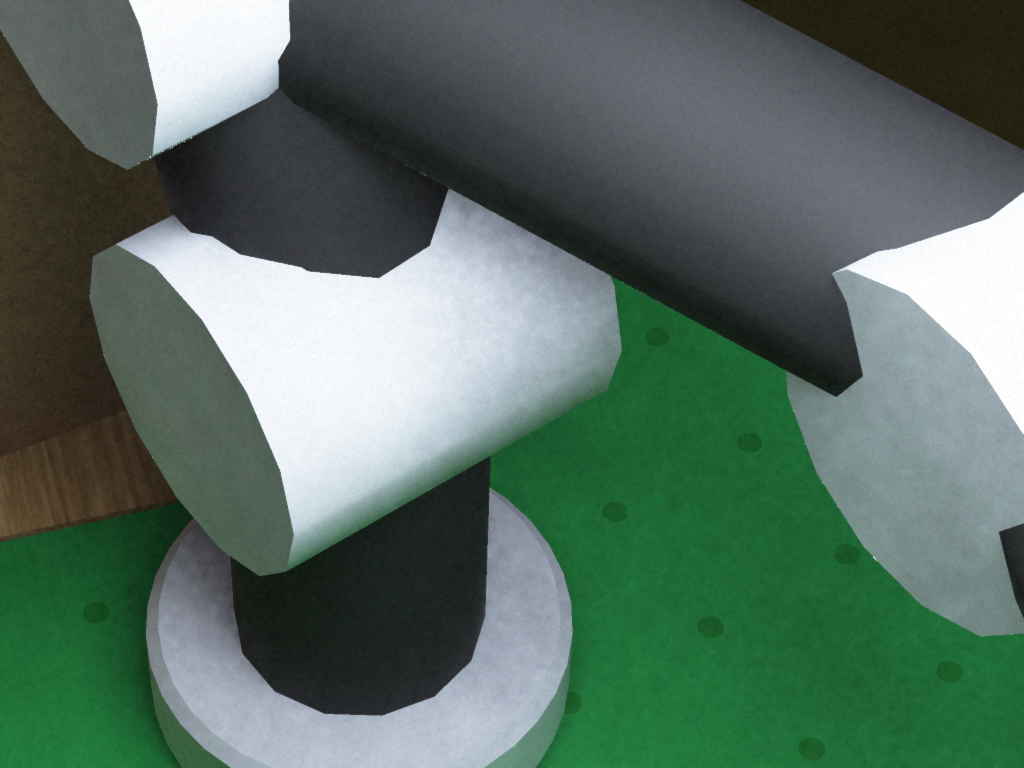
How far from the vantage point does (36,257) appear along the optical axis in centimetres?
103.4

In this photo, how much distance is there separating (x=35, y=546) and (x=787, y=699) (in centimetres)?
25.1

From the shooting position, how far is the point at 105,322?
0.92 metres

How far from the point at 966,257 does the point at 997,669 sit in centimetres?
30.7

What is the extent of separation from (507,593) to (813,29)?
1.26 metres

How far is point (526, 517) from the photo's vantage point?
3.448 feet

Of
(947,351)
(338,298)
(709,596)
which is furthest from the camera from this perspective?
(709,596)

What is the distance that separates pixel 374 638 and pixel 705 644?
14.0 centimetres

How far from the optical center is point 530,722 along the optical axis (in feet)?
3.28

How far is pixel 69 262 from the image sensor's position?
3.423 feet

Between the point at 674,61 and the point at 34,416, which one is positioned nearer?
the point at 674,61

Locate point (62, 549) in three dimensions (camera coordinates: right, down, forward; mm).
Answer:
(-148, 54, 1077)

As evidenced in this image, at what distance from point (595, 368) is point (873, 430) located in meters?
0.12

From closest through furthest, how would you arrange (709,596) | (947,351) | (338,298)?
(947,351), (338,298), (709,596)

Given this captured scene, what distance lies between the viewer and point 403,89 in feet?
2.67

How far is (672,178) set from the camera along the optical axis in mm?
799

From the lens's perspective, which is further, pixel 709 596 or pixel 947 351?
pixel 709 596

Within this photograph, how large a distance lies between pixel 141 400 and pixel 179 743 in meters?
0.14

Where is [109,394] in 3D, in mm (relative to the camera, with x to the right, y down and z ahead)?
(-135, 4, 1101)

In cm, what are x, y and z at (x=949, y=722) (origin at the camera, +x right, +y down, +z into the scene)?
(13.9, 10.8, 104.3)

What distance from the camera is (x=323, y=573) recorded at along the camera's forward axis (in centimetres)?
94.1

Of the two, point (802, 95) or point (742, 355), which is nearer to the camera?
point (802, 95)

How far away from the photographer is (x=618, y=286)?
3.791 ft
